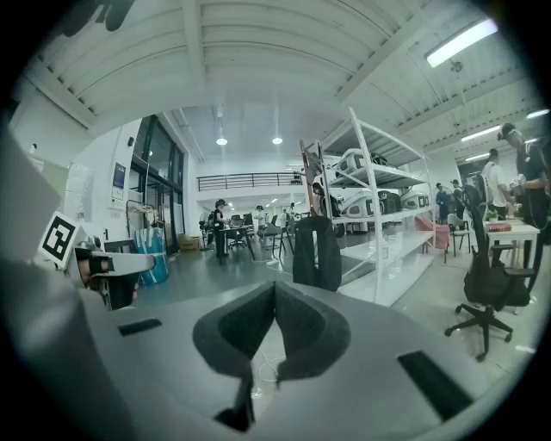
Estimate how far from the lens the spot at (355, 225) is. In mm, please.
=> About 4388 mm
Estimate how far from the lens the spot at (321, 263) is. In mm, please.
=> About 762 mm
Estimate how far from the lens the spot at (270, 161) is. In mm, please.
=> About 6783 mm
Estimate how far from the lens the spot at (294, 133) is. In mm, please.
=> About 5663 mm
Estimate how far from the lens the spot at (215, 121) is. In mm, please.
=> About 4155 mm
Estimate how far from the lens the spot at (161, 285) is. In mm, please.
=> About 1500 mm
